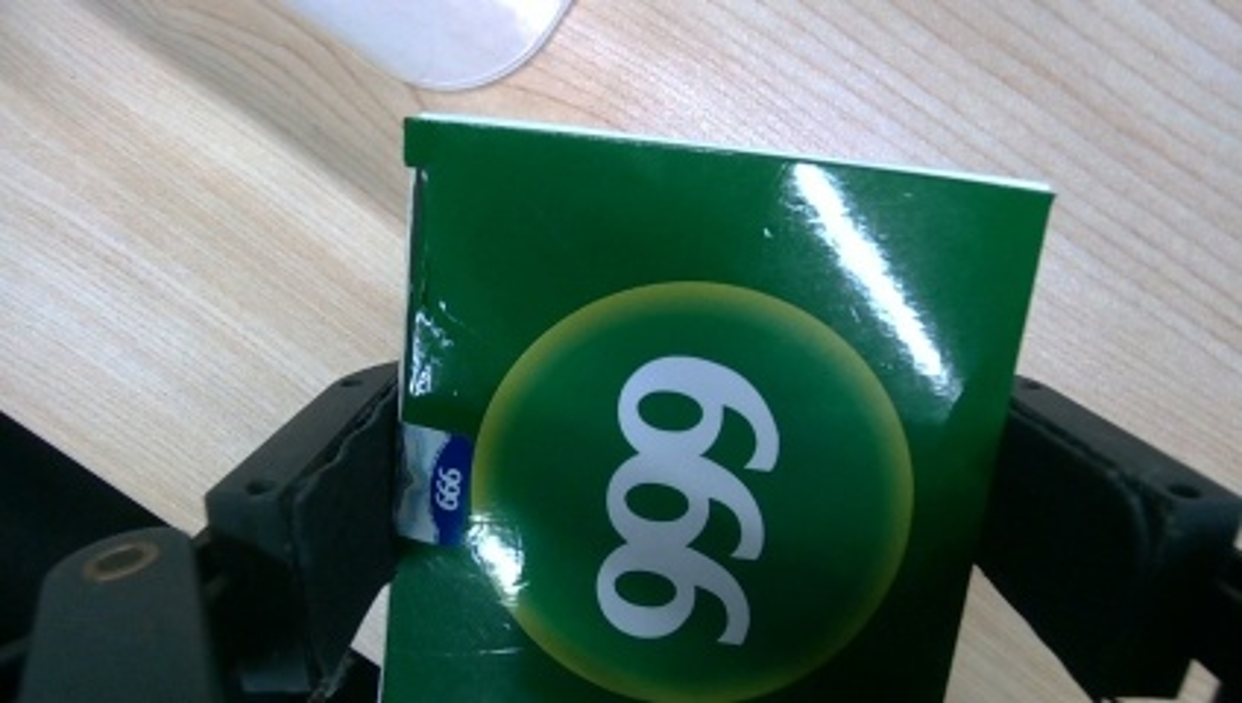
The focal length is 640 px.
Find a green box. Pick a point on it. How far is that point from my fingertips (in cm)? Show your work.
Where the fingertips would meet: pixel (670, 388), depth ≈ 11.2 cm
Green box: pixel (713, 338), depth ≈ 6.7 cm
Forward = object depth - fingertip depth = 6.7 - 11.2 = -4.5 cm
Right of the fingertips ≈ 0.1 cm
Down from the fingertips ≈ -0.8 cm
Total distance = sqrt(forward^2 + right^2 + down^2) = sqrt((-4.5)^2 + 0.1^2 + (-0.8)^2) = 4.6 cm
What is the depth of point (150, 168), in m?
0.156
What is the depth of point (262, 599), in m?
0.063
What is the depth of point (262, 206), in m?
0.155
